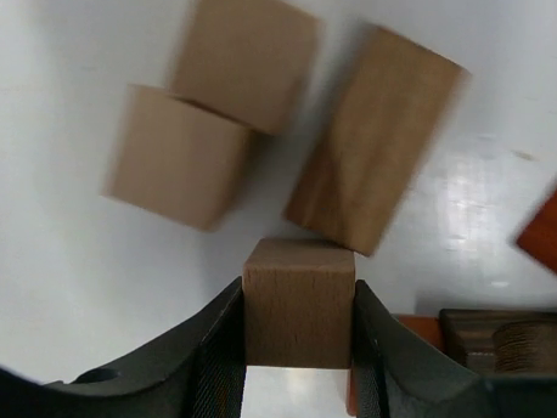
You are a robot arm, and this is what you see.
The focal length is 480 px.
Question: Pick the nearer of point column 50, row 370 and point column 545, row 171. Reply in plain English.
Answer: Point column 545, row 171 is closer to the camera.

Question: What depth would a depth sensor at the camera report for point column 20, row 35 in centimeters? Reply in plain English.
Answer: 15.2 centimetres or so.

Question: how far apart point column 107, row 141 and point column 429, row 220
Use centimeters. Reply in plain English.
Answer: Straight line: 10.5 centimetres.

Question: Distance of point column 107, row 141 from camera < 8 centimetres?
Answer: Nope

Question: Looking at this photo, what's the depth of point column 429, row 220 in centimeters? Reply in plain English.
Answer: Close to 15.0 centimetres.

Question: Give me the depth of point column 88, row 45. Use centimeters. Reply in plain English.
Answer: Its depth is about 15.0 centimetres.

